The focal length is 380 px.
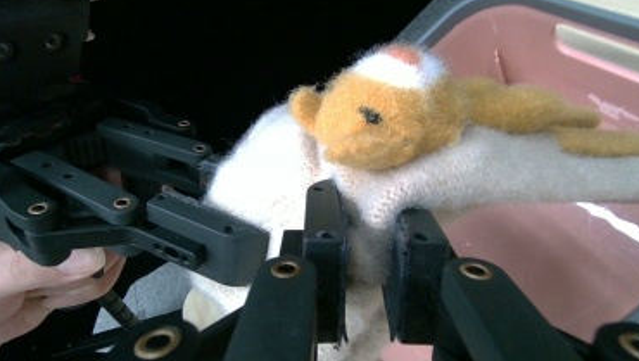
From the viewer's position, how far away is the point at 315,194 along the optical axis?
94mm

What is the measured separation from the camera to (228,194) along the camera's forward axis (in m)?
0.122

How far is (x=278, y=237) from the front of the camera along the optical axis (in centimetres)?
11.5

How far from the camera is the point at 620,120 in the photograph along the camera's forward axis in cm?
23.7

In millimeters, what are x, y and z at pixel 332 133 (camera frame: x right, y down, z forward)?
(3, -13, 101)

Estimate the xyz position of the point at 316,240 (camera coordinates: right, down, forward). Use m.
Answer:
(-0.001, 0.012, 0.073)

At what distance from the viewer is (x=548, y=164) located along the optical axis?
3.88 inches

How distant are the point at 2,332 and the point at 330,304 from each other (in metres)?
0.191

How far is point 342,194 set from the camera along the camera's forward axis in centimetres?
9.8

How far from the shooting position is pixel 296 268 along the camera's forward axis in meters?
0.068

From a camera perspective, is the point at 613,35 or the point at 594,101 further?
the point at 594,101

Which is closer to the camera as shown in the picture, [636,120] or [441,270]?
[441,270]

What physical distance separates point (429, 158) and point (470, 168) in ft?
0.036

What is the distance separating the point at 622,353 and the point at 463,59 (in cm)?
26.0

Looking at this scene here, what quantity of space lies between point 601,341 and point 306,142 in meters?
0.082

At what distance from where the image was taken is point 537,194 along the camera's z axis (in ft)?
0.324

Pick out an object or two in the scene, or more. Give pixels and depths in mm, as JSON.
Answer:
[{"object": "orange animal", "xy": [387, 111], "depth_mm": 95}]

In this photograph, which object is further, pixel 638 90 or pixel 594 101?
pixel 594 101
